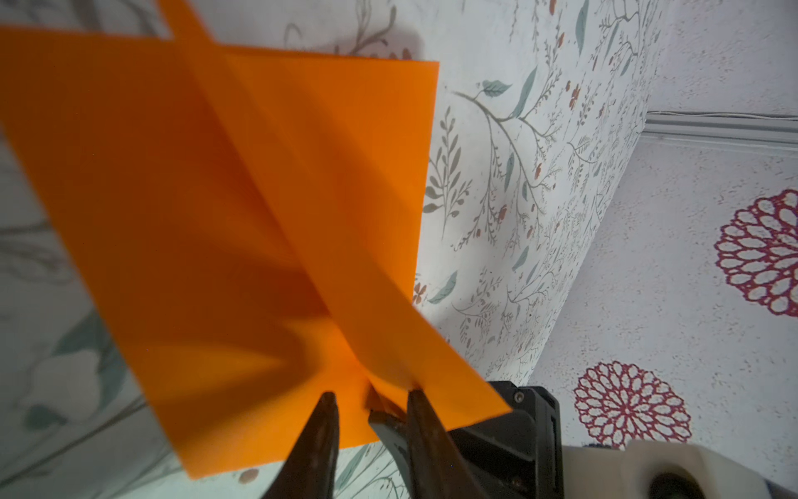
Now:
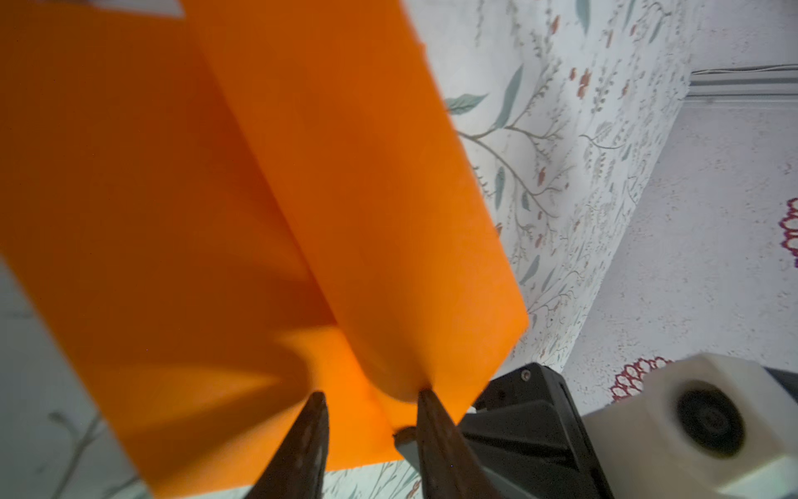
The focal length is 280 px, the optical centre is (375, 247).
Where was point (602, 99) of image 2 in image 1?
[585, 114]
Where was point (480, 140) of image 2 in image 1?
[502, 124]
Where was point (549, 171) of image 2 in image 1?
[543, 168]
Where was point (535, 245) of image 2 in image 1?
[527, 235]
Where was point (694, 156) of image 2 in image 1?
[647, 184]
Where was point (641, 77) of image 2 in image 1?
[613, 103]
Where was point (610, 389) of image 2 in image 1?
[573, 391]
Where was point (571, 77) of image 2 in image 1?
[566, 89]
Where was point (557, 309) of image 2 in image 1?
[535, 306]
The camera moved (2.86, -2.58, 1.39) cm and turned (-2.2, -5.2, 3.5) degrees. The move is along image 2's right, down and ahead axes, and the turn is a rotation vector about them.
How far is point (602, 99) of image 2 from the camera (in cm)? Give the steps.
In image 1: (585, 114)
Lens distortion: small, but non-square pixels can throw off triangulation
Estimated depth ≈ 21.1 cm
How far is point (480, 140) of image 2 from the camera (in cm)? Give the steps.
In image 1: (502, 124)
Lens distortion: small
Corrected for the turn = (502, 124) rotated by (2.2, 5.2, -3.5) degrees = (528, 96)
Disparity in x = 528 - 480 = 48 px
Pixels from centre = 528 - 375 = 153 px
Depth = (focal length * move right - pixels from centre * move ahead) / disparity = (280 * 2.86 - 153 * 1.39) / 48 = (800.8 - 212.67) / 48 = 588.13 / 48 = 12.3 cm
